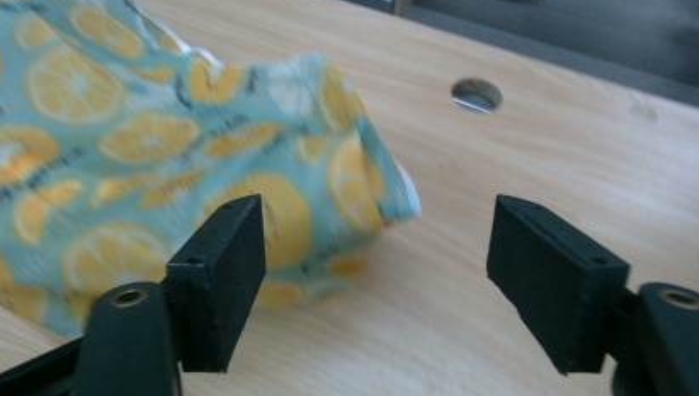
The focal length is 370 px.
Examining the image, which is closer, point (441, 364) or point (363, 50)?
point (441, 364)

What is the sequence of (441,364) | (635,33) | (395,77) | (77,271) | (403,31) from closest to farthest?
(77,271) → (441,364) → (395,77) → (403,31) → (635,33)

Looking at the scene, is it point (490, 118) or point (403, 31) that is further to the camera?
point (403, 31)

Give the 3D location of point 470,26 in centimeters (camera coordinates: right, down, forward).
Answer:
(47.2, -67.3, 143.8)

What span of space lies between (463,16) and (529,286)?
163.8cm

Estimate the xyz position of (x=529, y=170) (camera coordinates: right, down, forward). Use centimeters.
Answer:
(14.9, -2.3, 30.6)

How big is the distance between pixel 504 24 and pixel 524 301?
1.63 metres

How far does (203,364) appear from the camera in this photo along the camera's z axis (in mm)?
70

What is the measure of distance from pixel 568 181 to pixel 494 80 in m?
0.13

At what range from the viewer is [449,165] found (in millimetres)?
310

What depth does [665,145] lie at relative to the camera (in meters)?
0.32

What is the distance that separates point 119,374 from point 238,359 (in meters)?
0.20

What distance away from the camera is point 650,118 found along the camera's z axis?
339mm

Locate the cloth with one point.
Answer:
(155, 162)

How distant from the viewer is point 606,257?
0.07 metres

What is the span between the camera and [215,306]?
0.07m

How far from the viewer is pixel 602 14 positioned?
1.48 m

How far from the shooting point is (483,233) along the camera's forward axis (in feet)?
0.90
